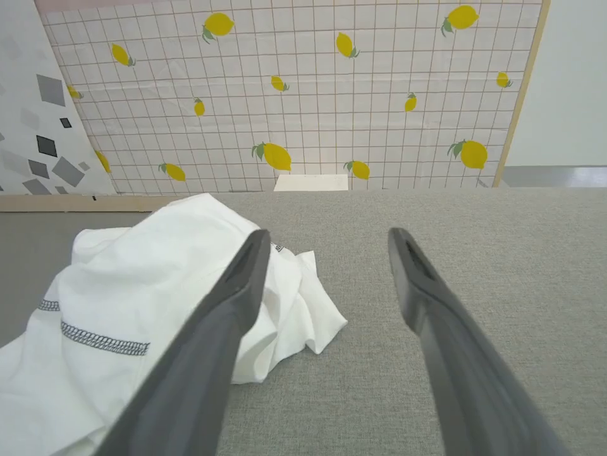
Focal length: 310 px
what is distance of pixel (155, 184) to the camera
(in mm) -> Its depth is about 1067 millimeters.
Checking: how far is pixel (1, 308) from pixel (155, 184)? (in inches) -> Close to 21.1 inches.
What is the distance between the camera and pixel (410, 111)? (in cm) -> I'd estimate 84.3 centimeters.
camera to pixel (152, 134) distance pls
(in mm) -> 956 millimeters, roughly.
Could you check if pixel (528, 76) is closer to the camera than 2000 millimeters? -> yes
